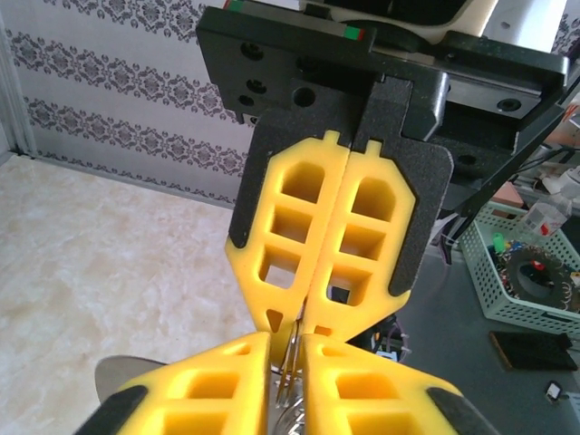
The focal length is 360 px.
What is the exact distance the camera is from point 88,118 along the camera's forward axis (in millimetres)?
771

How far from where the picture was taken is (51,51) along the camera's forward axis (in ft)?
2.237

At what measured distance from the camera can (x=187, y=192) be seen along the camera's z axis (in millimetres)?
879

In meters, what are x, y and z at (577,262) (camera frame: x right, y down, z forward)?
(0.688, 0.098, 0.825)

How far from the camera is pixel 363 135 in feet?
0.307

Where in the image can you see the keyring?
(292, 361)

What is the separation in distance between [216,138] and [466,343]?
65.5 cm

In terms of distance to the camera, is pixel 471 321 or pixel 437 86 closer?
pixel 437 86

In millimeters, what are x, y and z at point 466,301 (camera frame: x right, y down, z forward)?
(393, 174, 762)

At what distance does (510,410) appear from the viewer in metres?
0.600

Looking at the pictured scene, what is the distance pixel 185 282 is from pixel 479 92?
23.60 inches

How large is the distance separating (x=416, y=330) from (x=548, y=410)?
0.251 meters

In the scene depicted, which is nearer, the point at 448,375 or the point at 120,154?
the point at 448,375

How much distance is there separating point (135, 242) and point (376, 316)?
0.653 meters

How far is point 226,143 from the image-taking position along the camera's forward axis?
77.9 centimetres

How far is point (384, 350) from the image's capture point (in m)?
0.627

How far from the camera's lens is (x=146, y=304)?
0.587 metres

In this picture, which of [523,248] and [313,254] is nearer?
[313,254]
